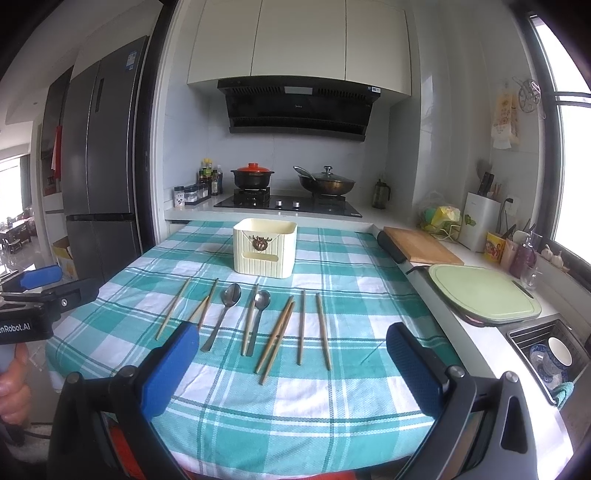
(1) To reach the wooden board located at (419, 247), which is stationary, would the green cutting board located at (485, 294) move closer to the camera or farther from the camera?
Solution: farther
(2) Considering only horizontal position, should the wooden board located at (419, 247) be moved right or left to be centred in the frame?
Solution: left
(3) To bring the green cutting board located at (485, 294) to the cream utensil box located at (263, 244), should the robot move it toward the left or the right side of the image?
Solution: left
